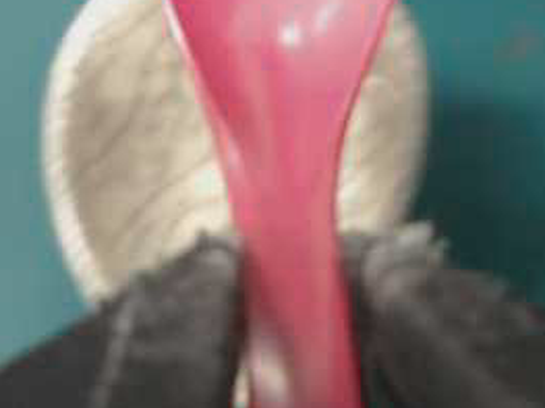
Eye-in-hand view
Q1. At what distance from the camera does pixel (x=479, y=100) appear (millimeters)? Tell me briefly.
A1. The depth is 257 mm.

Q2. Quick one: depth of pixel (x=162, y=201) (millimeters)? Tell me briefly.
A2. Looks like 236 mm.

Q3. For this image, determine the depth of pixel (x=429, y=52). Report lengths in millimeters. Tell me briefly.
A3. The depth is 264 mm.

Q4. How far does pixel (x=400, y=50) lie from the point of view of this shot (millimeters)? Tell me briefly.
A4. That's 227 mm.

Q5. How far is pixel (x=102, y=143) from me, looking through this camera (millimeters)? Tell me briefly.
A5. Around 232 mm.

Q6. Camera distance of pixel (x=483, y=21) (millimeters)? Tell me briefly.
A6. It's 267 mm away.

